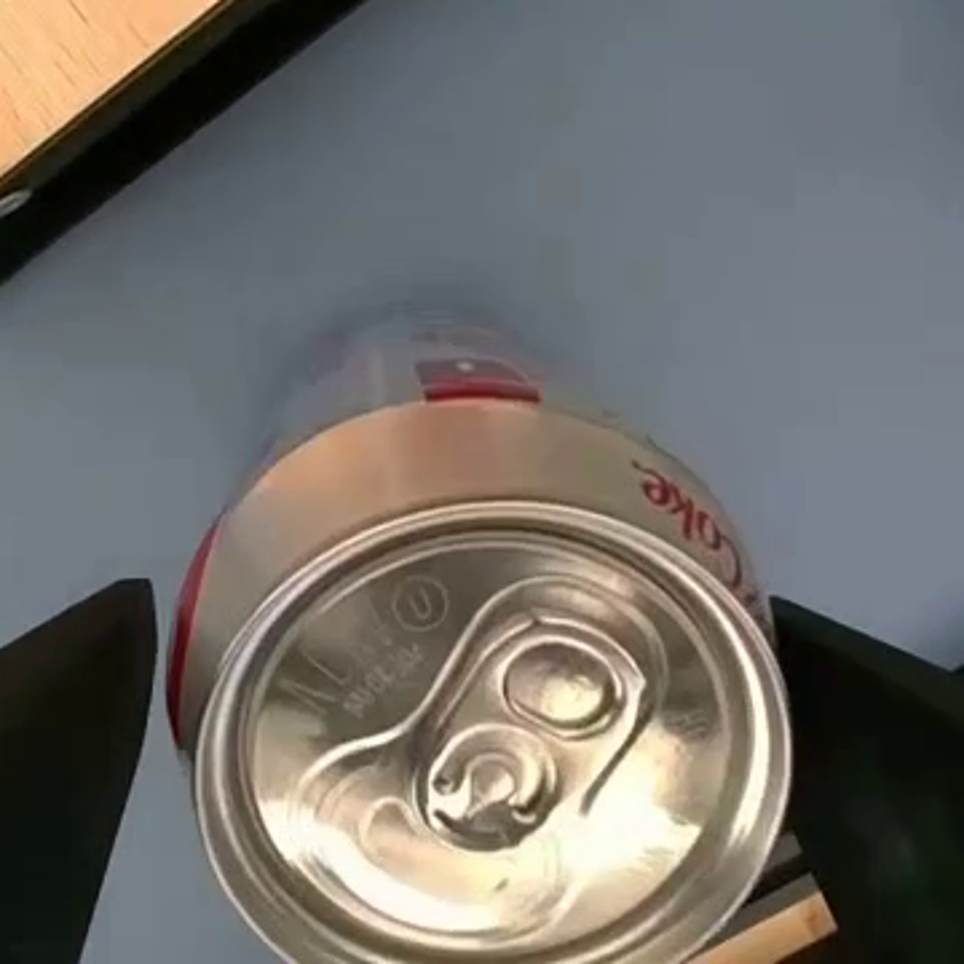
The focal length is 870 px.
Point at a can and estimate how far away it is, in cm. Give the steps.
Location: (483, 718)
Edge pixels: (175, 638), (769, 638)
Apparent span = 769 - 175 = 594 px
Physical span ≈ 5.9 cm
Depth = focal length · physical span / apparent span = 870 · 5.9 / 594 = 8.6 cm
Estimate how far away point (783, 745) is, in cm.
8.4
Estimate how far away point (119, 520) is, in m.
0.198
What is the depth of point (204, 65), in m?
0.171
